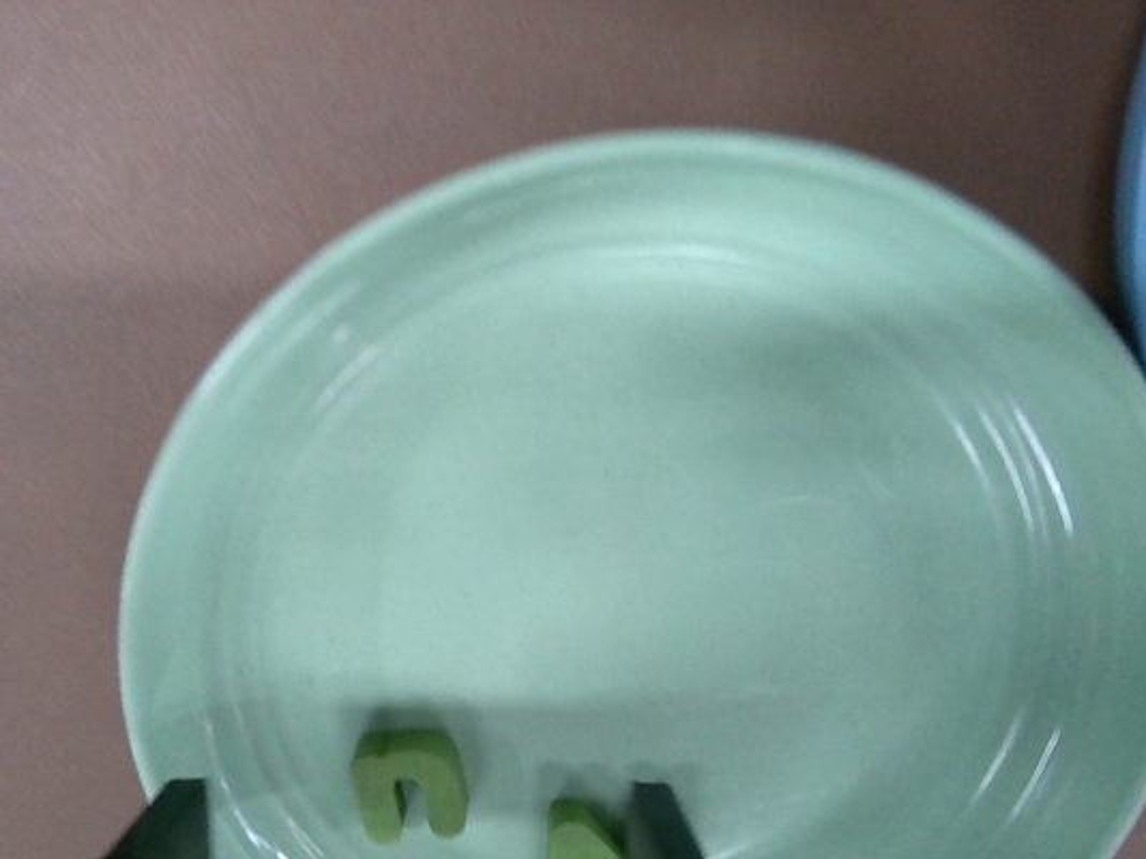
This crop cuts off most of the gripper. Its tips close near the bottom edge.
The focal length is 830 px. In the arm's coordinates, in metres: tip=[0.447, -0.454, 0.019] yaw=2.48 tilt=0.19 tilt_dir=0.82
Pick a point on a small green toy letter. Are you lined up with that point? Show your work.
Small green toy letter: at (389, 756)
Spot straight below the gripper: (424, 787)
Error right in the picture ≈ -0.008 m
Error up in the picture ≈ 0.007 m
Picture right, in the arm's axes = (cos(yaw), sin(yaw)) = (cos(2.48), sin(2.48)) = (-0.789, 0.614)
Picture up, in the arm's axes = (-sin(yaw), cos(yaw)) = (-0.614, -0.789)
Move = error right * picture right + error up * picture up = -0.008 * (-0.789, 0.614) + 0.007 * (-0.614, -0.789) = (0.002, -0.010) m
Target = tip + move = (0.447, -0.454) + (0.002, -0.010) = (0.449, -0.464) m
Distance to move = sqrt(0.002^2 + (-0.010)^2) = 0.010 m
Lined up (within 0.02 m)? 0.010 < 0.02, so yes
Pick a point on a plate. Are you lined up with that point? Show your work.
Plate: at (704, 462)
Spot straight below the gripper: (424, 787)
Error right in the picture ≈ 0.057 m
Error up in the picture ≈ 0.070 m
Picture right, in the arm's axes = (cos(yaw), sin(yaw)) = (cos(2.48), sin(2.48)) = (-0.789, 0.614)
Picture up, in the arm's axes = (-sin(yaw), cos(yaw)) = (-0.614, -0.789)
Move = error right * picture right + error up * picture up = 0.057 * (-0.789, 0.614) + 0.070 * (-0.614, -0.789) = (-0.088, -0.020) m
Target = tip + move = (0.447, -0.454) + (-0.088, -0.020) = (0.359, -0.474) m
Distance to move = sqrt((-0.088)^2 + (-0.020)^2) = 0.090 m
Lined up (within 0.02 m)? 0.090 >= 0.02, so no
